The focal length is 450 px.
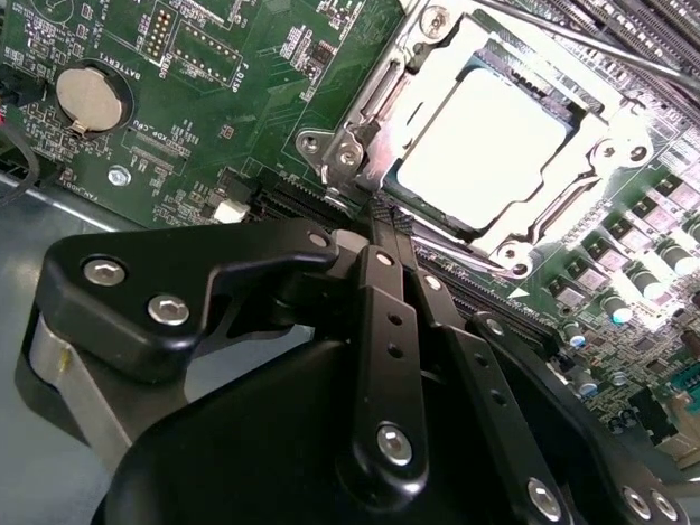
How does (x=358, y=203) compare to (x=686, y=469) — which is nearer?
(x=358, y=203)

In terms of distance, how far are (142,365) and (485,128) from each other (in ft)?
0.37

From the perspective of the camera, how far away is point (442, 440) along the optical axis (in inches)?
3.08

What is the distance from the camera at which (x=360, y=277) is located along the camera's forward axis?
106 mm

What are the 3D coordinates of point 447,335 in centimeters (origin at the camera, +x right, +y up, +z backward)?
(2.1, -1.6, -9.8)

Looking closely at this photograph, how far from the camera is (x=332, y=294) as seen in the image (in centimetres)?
11.1

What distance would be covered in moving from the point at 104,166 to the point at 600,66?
0.541 ft

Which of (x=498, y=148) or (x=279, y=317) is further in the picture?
(x=498, y=148)

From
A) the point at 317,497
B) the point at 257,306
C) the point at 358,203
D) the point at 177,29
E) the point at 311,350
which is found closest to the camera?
the point at 317,497

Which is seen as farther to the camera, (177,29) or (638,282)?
(638,282)

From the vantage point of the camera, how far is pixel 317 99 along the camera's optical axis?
0.460ft

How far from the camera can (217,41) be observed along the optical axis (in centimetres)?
13.2

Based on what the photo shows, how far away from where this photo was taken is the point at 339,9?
126 mm

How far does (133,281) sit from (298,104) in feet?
0.29

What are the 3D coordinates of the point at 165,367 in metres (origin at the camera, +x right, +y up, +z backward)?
(-0.029, -0.016, -0.069)

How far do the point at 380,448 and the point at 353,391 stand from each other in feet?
0.04

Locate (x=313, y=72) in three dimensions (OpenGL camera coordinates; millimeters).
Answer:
(-11, 59, -136)

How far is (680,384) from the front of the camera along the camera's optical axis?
205mm

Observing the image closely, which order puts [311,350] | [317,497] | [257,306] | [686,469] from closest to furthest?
1. [317,497]
2. [311,350]
3. [257,306]
4. [686,469]

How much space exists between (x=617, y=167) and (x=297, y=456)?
0.472 feet

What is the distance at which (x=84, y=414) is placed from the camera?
0.223 feet

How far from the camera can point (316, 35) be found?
130 millimetres

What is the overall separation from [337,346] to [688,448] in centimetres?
19.5
